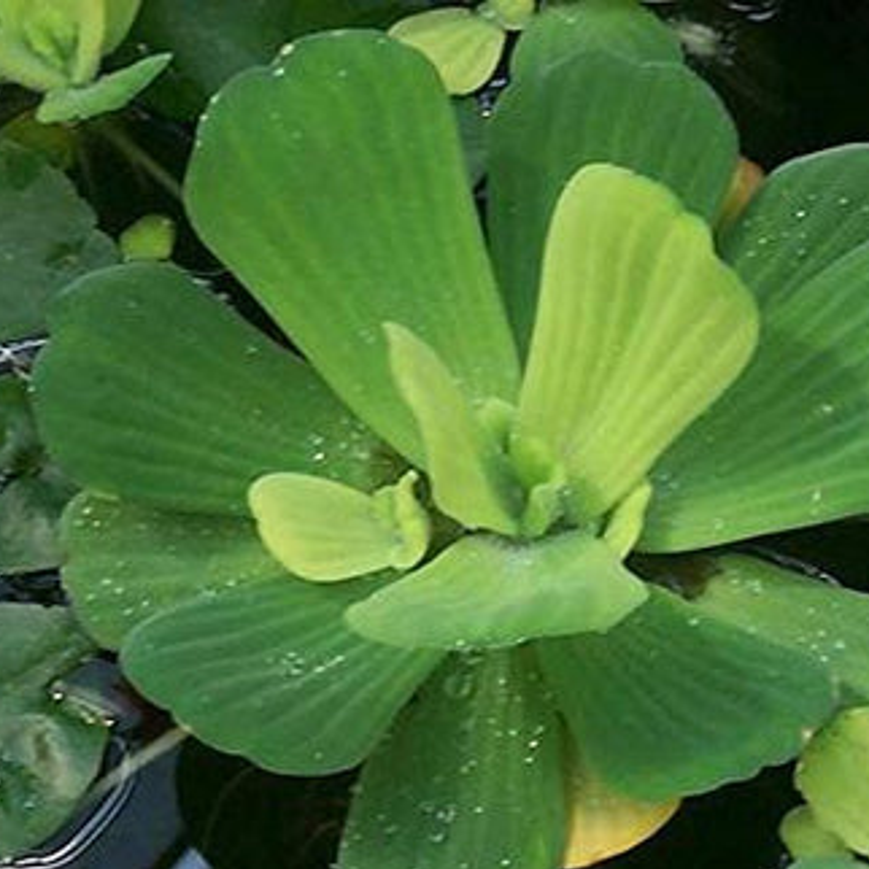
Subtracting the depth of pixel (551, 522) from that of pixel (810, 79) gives 10.8 cm.
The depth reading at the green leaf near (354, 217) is 61.2 cm.
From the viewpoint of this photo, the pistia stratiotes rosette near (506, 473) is 60.1 cm away.
